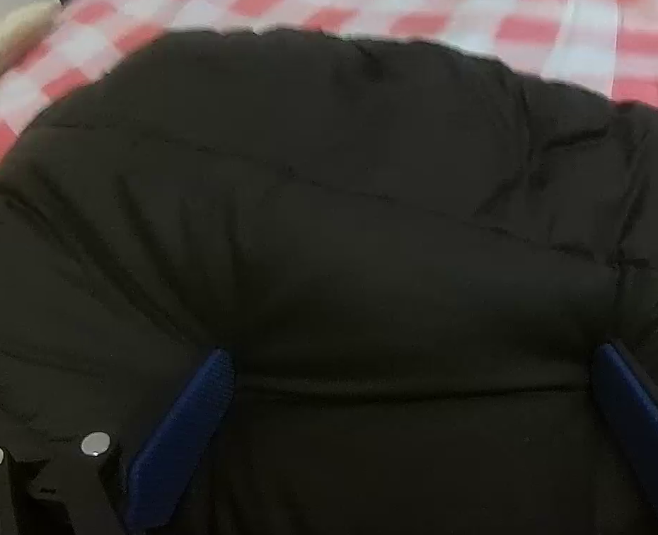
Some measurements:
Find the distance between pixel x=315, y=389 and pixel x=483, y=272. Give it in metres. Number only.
0.06
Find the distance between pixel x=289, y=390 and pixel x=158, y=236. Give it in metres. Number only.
0.07
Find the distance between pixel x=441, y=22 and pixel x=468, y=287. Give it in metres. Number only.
0.35
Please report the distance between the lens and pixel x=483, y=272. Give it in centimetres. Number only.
12
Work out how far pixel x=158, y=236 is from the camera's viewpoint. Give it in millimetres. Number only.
147
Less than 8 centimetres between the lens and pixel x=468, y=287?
no
